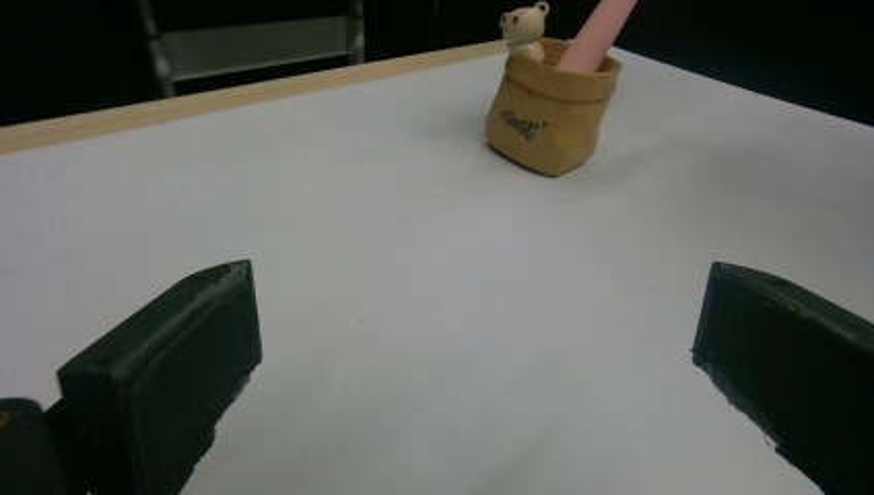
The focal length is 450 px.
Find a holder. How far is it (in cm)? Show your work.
Location: (551, 102)
Edges: (499, 89), (598, 123)
Apparent size = sqrt((598 - 499)^2 + (123 - 89)^2) = 105 px
True size ≈ 7.5 cm
Distance from the camera = focal length * true size / apparent size = 450 * 7.5 / 105 = 32.1 cm
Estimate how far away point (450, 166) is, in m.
0.332
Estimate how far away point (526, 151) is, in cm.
32.6
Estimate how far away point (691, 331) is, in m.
0.228
